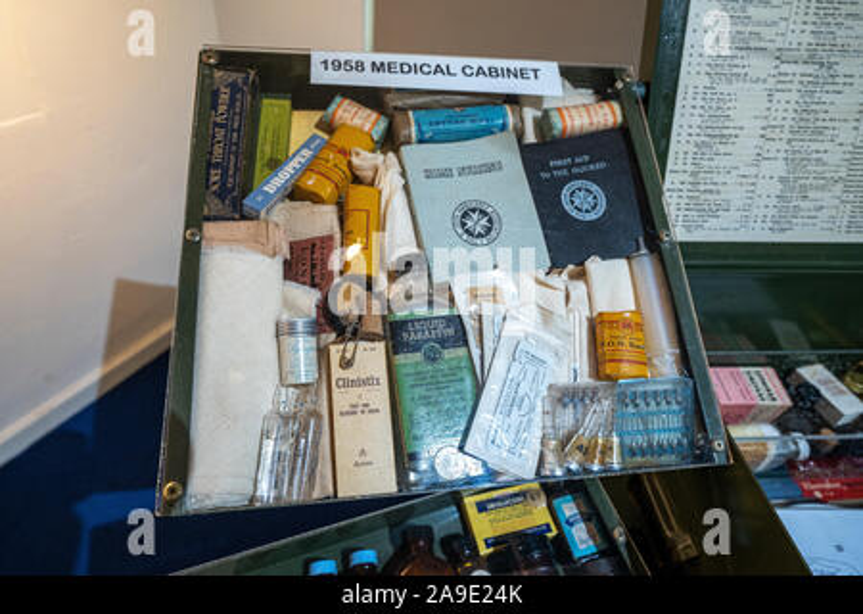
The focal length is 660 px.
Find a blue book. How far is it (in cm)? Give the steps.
Pixel: (474, 206)
Opposite edges: (428, 144), (520, 269)
Size in the image = √((520 - 428)² + (269 - 144)²) = 155 px
Physical size ≈ 12.9 cm
Depth = focal length · physical size / size in the image = 660 · 12.9 / 155 = 54.9 cm
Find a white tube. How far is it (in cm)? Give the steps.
Pixel: (656, 315)
Opposite edges: (643, 250), (668, 375)
Size in the image = √((668 - 643)² + (375 - 250)²) = 127 px
Physical size ≈ 10.5 cm
Depth = focal length · physical size / size in the image = 660 · 10.5 / 127 = 54.6 cm
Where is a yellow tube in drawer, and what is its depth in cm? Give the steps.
Pixel: (361, 231)
Opposite edges: (361, 273), (363, 187)
Size in the image = √((363 - 361)² + (273 - 187)²) = 86 px
Physical size ≈ 7.0 cm
Depth = focal length · physical size / size in the image = 660 · 7.0 / 86 = 53.7 cm
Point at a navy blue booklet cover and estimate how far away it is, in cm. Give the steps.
Pixel: (585, 196)
Opposite edges: (566, 139), (606, 258)
Size in the image = √((606 - 566)² + (258 - 139)²) = 126 px
Physical size ≈ 10.8 cm
Depth = focal length · physical size / size in the image = 660 · 10.8 / 126 = 56.6 cm
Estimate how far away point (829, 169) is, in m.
0.713
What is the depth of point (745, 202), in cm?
72.3
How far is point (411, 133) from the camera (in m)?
0.565
